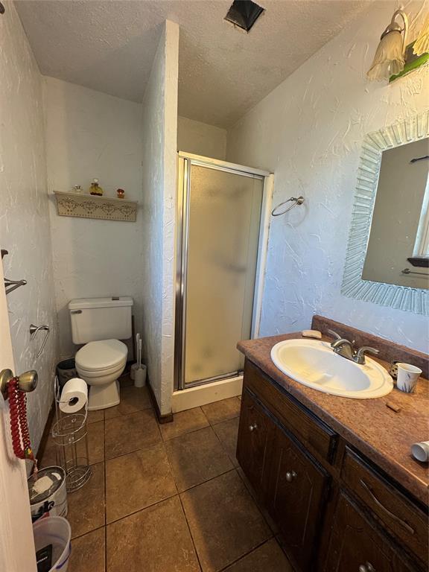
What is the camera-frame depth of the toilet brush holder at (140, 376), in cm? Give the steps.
Edges: (141, 364), (141, 387)
True size across the line of sight ≈ 21.1 cm
Size in pixels = 387 − 364 = 23 px
Focal length ≈ 220 px
Distance = focal length × true size / size in pixels = 220 × 21.1 / 23 = 201.8 cm
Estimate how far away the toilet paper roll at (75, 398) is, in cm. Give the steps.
Edges: (73, 378), (73, 413)
True size across the line of sight ≈ 18.0 cm
Size in pixels = 413 − 378 = 35 px
Distance = focal length × true size / size in pixels = 220 × 18.0 / 35 = 113.1 cm
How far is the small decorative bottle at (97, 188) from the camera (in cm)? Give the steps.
Edges: (96, 178), (96, 196)
True size across the line of sight ≈ 14.0 cm
Size in pixels = 196 − 178 = 18 px
Distance = focal length × true size / size in pixels = 220 × 14.0 / 18 = 171.1 cm
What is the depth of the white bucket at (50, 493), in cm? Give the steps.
Edges: (47, 466), (47, 515)
True size across the line of sight ≈ 21.8 cm
Size in pixels = 515 − 466 = 49 px
Distance = focal length × true size / size in pixels = 220 × 21.8 / 49 = 97.9 cm
